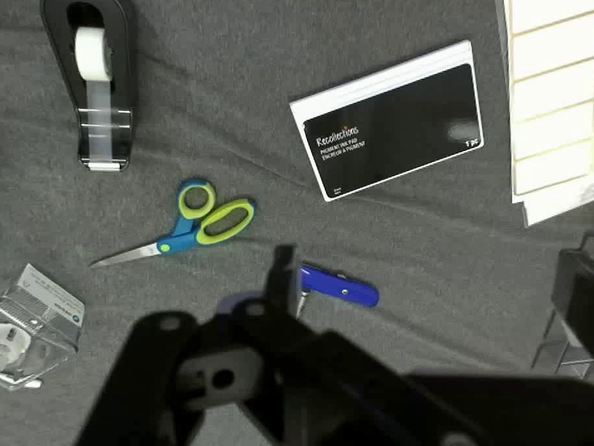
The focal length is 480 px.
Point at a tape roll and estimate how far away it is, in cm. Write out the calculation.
Pixel: (92, 49)
Edges: (93, 27), (93, 81)
Apparent span = 81 - 27 = 54 px
Physical span ≈ 4.2 cm
Distance = focal length × physical span / apparent span = 480 × 4.2 / 54 = 37.3 cm
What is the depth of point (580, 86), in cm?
54.2
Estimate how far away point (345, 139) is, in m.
0.52
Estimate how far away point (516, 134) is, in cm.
56.1
